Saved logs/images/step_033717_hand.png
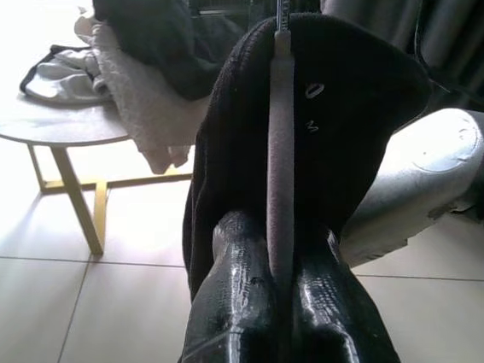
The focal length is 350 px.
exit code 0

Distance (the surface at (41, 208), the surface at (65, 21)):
509 mm
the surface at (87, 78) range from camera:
613 mm
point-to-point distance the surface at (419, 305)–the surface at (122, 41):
892 mm
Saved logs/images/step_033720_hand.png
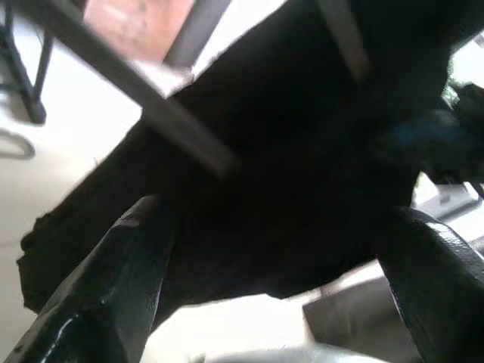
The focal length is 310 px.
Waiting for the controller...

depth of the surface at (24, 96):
862 mm
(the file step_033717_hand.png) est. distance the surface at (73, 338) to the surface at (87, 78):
589 mm
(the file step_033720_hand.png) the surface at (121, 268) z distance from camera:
62 mm
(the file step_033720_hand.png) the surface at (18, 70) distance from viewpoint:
869 mm
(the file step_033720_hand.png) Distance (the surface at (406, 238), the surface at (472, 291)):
24 mm
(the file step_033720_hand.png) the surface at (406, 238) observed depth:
83 mm
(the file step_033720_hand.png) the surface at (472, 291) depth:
60 mm
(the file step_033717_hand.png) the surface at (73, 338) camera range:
781 mm
